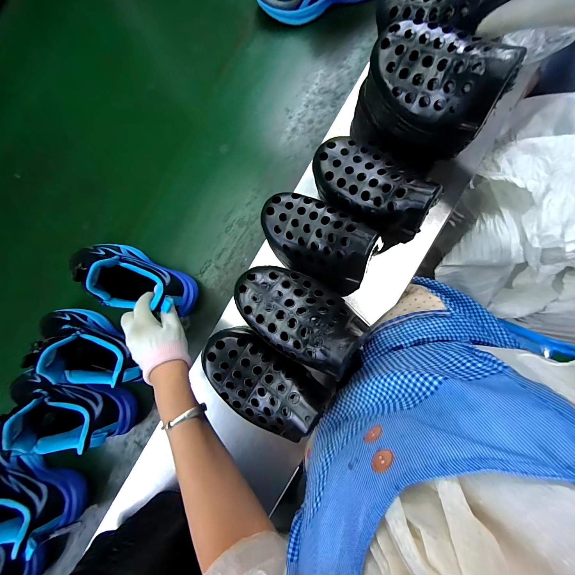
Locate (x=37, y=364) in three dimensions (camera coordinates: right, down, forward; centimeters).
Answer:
(-34.0, 10.5, 36.3)

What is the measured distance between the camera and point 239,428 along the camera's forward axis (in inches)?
17.87

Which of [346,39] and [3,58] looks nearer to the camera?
[346,39]

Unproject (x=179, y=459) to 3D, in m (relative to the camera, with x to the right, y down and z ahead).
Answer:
(-0.125, 0.199, 0.310)

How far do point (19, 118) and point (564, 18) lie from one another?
0.95 metres

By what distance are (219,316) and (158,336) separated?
0.418ft

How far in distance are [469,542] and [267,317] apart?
0.658 ft

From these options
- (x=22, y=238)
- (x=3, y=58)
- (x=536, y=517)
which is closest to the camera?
(x=536, y=517)

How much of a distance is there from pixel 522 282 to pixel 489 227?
0.715ft

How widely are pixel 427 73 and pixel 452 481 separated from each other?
0.34 metres

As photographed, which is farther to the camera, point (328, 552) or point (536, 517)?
point (328, 552)

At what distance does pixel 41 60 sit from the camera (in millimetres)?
641

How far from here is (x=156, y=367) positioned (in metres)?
0.34

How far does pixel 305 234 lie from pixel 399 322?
190 millimetres

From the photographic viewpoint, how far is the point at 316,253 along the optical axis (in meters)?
0.33

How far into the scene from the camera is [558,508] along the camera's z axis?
0.391 ft

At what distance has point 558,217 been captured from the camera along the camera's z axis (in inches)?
17.32

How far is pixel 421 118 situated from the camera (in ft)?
0.95

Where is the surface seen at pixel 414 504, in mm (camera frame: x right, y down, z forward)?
(71, 122, 151)

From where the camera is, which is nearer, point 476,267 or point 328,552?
point 328,552

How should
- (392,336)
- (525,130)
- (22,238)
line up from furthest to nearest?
(22,238) → (525,130) → (392,336)

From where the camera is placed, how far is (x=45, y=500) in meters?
0.44

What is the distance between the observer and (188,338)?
1.591 ft
